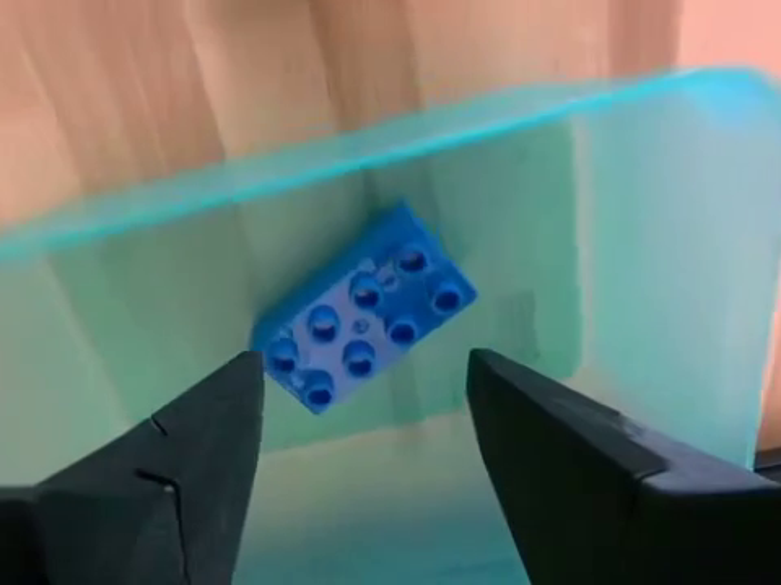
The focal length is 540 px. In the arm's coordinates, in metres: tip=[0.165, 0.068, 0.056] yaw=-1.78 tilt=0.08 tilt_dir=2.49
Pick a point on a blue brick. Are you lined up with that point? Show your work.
Blue brick: pixel (365, 330)
Spot straight below the gripper: (372, 288)
Error right in the image ≈ -0.002 m
Error up in the image ≈ -0.014 m
Image right, in the arm's axes = (cos(yaw), sin(yaw)) = (cos(-1.78), sin(-1.78)) = (-0.208, -0.978)
Image up, in the arm's axes = (-sin(yaw), cos(yaw)) = (0.978, -0.208)
Move = error right · image right + error up · image up = -0.002 · (-0.208, -0.978) + (-0.014) · (0.978, -0.208) = (-0.013, 0.005) m
Target = tip + move = (0.165, 0.068) + (-0.013, 0.005) = (0.152, 0.073) m
Length of the move = √((-0.013)² + 0.005²) = 0.014 m
Lined up (within 0.02 m)? 0.014 < 0.02, so yes
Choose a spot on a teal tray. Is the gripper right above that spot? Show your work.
Teal tray: pixel (658, 262)
Spot straight below the gripper: (372, 288)
Error right in the image ≈ 0.095 m
Error up in the image ≈ -0.002 m
Image right, in the arm's axes = (cos(yaw), sin(yaw)) = (cos(-1.78), sin(-1.78)) = (-0.208, -0.978)
Image up, in the arm's axes = (-sin(yaw), cos(yaw)) = (0.978, -0.208)
Move = error right · image right + error up · image up = 0.095 · (-0.208, -0.978) + (-0.002) · (0.978, -0.208) = (-0.022, -0.092) m
Target = tip + move = (0.165, 0.068) + (-0.022, -0.092) = (0.143, -0.024) m
Length of the move = √((-0.022)² + (-0.092)²) = 0.095 m
Lined up (within 0.02 m)? 0.095 ≥ 0.02, so no
